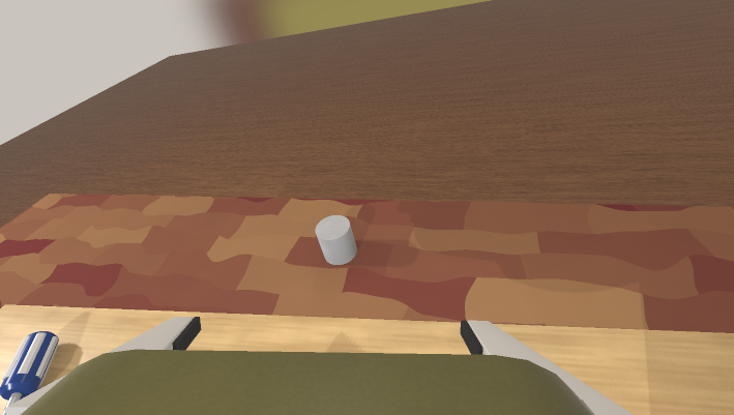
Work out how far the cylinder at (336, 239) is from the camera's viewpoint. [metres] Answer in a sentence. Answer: Looking through the camera, the cylinder at (336, 239) is about 0.280m away.
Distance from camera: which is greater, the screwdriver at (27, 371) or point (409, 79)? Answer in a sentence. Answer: Between the screwdriver at (27, 371) and point (409, 79), the more distant from the lens is point (409, 79).
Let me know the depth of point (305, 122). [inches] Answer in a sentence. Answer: Point (305, 122) appears at a camera distance of 87.8in.
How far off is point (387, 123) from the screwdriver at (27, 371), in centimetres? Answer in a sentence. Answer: The actual distance between the screwdriver at (27, 371) and point (387, 123) is close to 191.1cm.
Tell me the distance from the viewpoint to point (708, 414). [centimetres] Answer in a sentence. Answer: The z-distance from the camera to point (708, 414) is 18.4cm.
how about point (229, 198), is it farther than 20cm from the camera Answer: yes
